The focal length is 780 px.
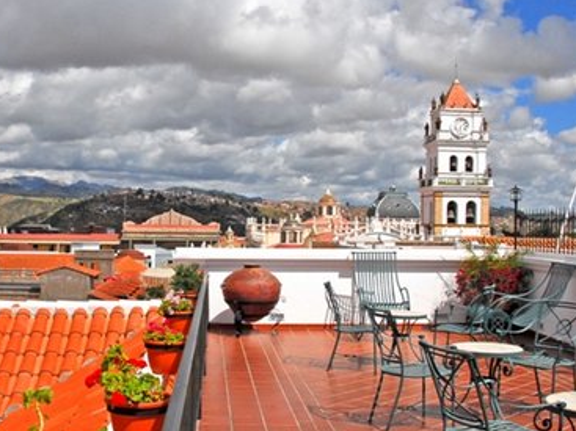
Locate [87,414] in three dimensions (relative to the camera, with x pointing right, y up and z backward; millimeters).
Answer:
(-1223, -1215, -4664)

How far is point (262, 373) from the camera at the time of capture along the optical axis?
765cm

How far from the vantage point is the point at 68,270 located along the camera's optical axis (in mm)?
55223

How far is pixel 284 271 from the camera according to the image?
10.9 metres

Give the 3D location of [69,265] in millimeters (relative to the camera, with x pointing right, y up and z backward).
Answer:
(-17029, -3941, -59547)

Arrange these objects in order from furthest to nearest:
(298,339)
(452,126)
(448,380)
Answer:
(452,126), (298,339), (448,380)

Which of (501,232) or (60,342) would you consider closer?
(60,342)

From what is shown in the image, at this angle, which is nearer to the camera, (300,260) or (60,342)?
(60,342)

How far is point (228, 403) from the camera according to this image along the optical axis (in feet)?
20.9

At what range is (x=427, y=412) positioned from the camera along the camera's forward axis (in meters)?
6.27

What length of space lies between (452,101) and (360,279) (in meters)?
70.9

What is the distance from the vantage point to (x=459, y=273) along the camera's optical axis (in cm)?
1092

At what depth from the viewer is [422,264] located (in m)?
11.2

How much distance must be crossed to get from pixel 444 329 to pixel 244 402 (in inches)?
102

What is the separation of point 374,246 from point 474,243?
5.08 feet

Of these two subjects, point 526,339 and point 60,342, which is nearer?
point 60,342

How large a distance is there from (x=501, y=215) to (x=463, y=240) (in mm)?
666

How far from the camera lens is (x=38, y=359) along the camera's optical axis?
790 cm

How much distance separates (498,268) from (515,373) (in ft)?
8.61

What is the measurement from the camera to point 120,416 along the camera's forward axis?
129 inches

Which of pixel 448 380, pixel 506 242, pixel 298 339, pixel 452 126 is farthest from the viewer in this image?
pixel 452 126

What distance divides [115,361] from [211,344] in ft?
18.3

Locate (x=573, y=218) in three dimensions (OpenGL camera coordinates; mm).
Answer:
(3580, -38, -10154)
